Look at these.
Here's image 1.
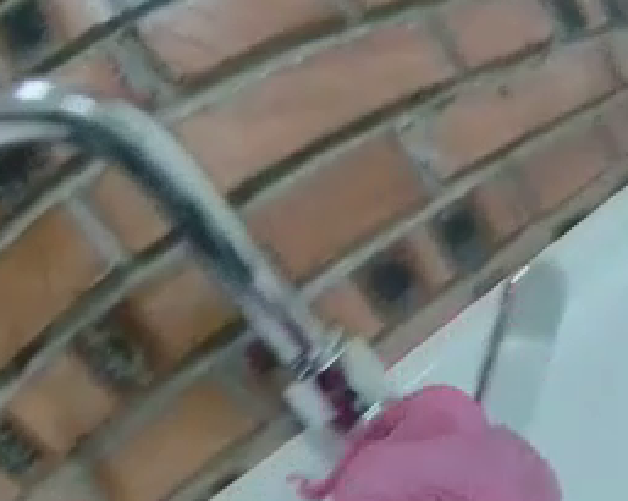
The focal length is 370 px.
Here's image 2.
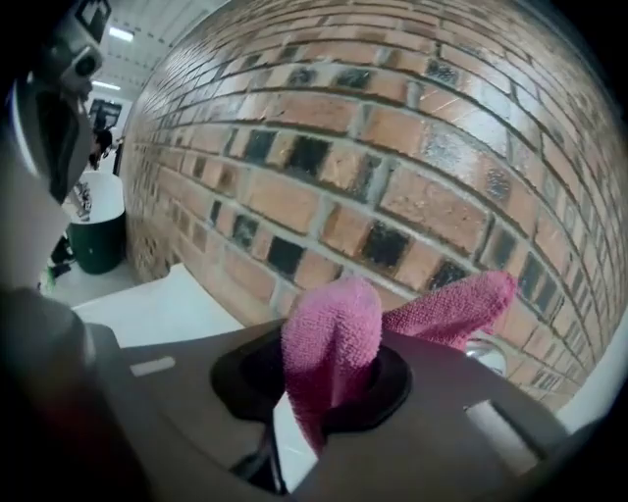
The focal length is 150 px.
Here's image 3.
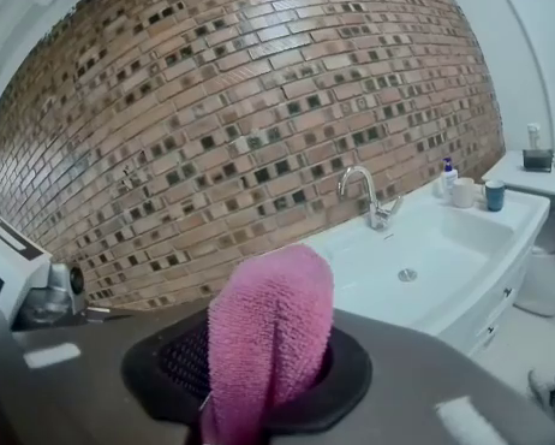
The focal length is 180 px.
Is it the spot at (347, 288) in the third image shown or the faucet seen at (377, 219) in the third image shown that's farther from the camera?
faucet seen at (377, 219) in the third image shown
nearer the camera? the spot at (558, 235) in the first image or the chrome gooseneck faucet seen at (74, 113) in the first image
chrome gooseneck faucet seen at (74, 113) in the first image
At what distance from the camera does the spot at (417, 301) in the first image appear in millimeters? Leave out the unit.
230
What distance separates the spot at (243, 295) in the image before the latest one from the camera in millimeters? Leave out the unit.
218
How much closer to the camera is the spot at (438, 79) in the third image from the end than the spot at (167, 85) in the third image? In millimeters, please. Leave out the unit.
232
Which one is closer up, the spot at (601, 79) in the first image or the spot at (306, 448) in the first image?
spot at (306, 448) in the first image
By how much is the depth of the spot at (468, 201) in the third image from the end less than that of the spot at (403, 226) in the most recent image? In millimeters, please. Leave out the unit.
392
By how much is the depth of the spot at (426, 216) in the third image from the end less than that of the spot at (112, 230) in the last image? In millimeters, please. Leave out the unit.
367
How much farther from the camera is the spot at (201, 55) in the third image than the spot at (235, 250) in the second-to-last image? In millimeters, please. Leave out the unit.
247
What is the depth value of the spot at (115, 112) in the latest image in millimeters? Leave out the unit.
460
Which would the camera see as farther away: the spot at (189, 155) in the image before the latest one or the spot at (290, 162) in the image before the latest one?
spot at (189, 155) in the image before the latest one
